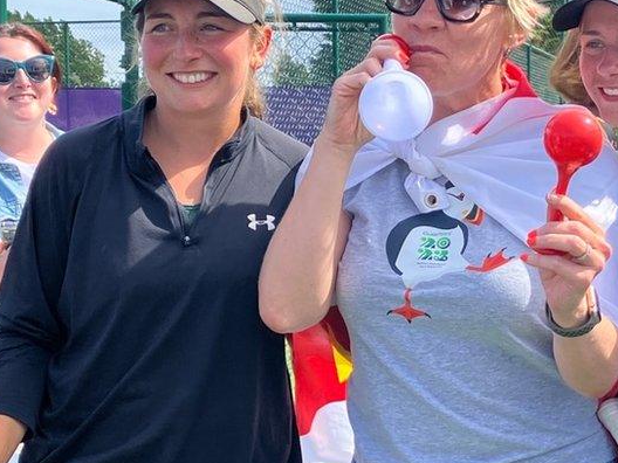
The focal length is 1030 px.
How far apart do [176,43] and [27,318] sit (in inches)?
26.8

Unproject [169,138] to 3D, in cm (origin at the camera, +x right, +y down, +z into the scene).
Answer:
(-32, -21, 239)

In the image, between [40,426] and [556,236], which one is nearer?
[556,236]

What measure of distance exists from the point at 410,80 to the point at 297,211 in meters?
0.37

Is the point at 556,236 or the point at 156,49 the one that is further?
the point at 156,49

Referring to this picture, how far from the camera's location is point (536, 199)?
2032 millimetres

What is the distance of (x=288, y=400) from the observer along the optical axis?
2.38 metres

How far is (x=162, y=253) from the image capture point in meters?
2.22

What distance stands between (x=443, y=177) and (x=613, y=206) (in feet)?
1.17

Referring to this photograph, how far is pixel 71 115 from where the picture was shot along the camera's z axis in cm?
2129

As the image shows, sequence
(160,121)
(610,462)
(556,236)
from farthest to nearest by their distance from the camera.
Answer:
(160,121)
(610,462)
(556,236)

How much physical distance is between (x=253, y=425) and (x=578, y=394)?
2.33 feet

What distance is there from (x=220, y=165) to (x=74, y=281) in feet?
1.33

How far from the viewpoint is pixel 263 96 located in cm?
284

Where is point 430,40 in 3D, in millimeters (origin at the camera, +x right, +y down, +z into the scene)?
(244, -387, 2057)

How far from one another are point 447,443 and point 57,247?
95cm

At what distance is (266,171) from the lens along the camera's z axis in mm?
2365

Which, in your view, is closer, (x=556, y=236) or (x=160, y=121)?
(x=556, y=236)

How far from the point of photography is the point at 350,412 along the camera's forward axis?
2220 millimetres

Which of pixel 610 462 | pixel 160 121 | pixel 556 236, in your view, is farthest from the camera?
pixel 160 121

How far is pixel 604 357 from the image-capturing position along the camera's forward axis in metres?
1.84

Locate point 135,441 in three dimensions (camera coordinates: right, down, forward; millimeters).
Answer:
(-364, 443, 2220)

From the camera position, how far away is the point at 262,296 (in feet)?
7.03
